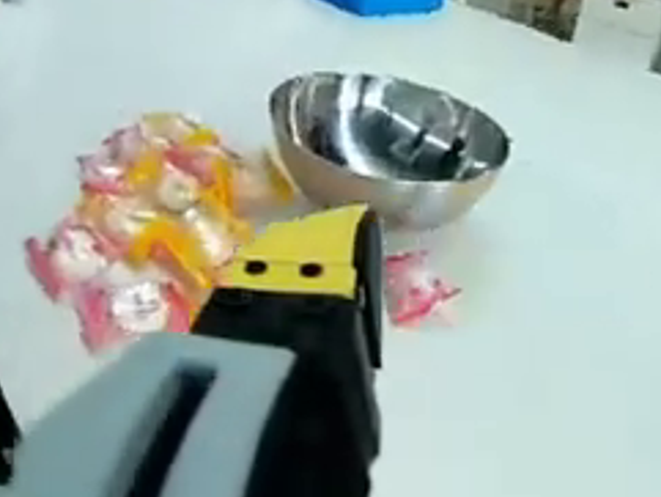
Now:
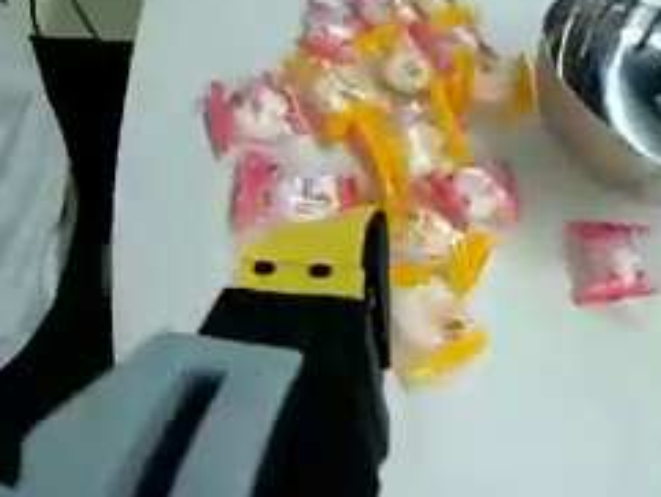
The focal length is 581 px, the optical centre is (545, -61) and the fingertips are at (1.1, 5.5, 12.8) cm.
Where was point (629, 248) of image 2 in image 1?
[418, 266]
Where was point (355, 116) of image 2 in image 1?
[151, 234]
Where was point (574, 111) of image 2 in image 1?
[325, 170]
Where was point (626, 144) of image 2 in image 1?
[380, 181]
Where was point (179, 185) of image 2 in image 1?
[37, 332]
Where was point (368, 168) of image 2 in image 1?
[177, 273]
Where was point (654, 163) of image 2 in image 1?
[404, 190]
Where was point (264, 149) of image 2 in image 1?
[90, 281]
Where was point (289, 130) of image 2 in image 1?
[103, 261]
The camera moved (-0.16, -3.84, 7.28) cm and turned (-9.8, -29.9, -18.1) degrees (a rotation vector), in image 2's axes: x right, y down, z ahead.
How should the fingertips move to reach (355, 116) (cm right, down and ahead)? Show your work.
In image 1: (151, 234)
Lens distortion: too large to triangulate
Depth by eye ≈ 34.5 cm
Right of the camera ≈ -12.2 cm
Down from the camera ≈ 11.3 cm
Offset = (right, down, depth) − fingertips = (-12.2, 11.3, 34.5) − (1.1, 5.5, 12.8) = (-13.3, 5.8, 21.7) cm
Between the fingers? no
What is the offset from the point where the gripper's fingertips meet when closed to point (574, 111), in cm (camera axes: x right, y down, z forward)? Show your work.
In image 1: (325, 170)
Lens distortion: too large to triangulate
Depth by eye ≈ 33.8 cm
Right of the camera ≈ 1.7 cm
Down from the camera ≈ 10.3 cm
Offset = (right, down, depth) − fingertips = (1.7, 10.3, 33.8) − (1.1, 5.5, 12.8) = (0.6, 4.8, 21.0) cm
Between the fingers? no
